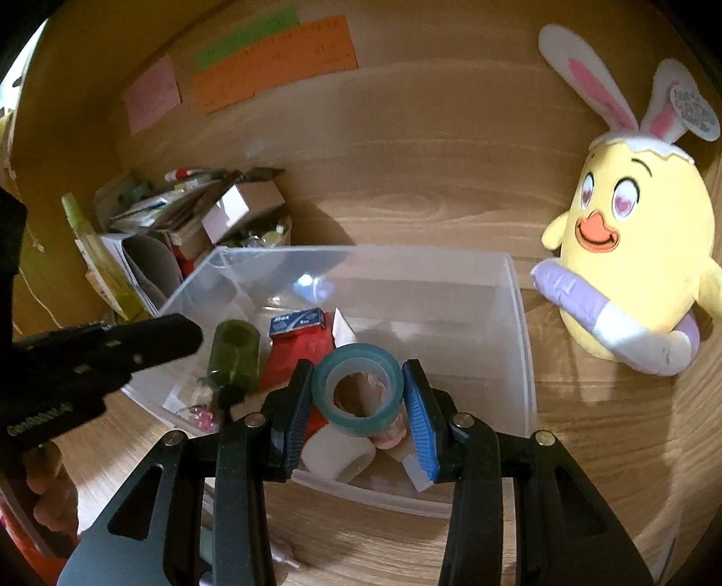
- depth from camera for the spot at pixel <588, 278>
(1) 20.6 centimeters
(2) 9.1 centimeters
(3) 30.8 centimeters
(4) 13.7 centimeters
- (4) 13.7 centimeters
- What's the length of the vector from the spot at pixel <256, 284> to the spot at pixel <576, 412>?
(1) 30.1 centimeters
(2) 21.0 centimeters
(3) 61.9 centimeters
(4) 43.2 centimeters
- (1) 30.1 centimeters
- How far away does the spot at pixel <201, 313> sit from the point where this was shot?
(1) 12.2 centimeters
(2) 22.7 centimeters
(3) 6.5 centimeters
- (2) 22.7 centimeters
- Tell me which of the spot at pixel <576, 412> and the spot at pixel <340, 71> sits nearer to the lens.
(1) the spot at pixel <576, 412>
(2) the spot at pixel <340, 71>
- (1) the spot at pixel <576, 412>
